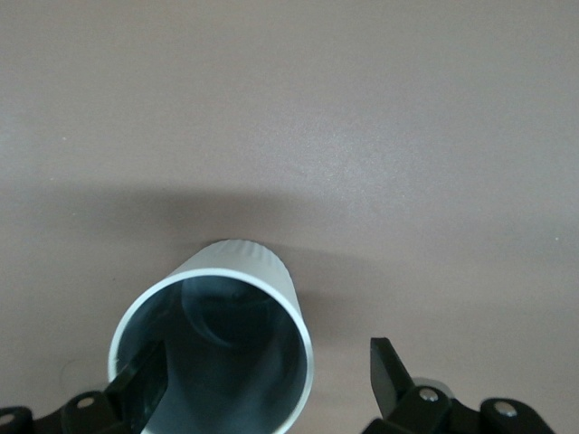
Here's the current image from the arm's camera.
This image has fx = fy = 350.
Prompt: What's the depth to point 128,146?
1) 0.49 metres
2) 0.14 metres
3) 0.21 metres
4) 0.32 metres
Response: 3) 0.21 metres

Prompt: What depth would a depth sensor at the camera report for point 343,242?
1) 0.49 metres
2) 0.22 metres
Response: 2) 0.22 metres

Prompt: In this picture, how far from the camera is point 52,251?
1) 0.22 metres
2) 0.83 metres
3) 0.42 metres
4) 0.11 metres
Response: 1) 0.22 metres

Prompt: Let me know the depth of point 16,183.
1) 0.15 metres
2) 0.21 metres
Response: 2) 0.21 metres

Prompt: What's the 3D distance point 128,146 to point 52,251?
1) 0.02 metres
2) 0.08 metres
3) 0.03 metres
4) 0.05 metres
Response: 2) 0.08 metres

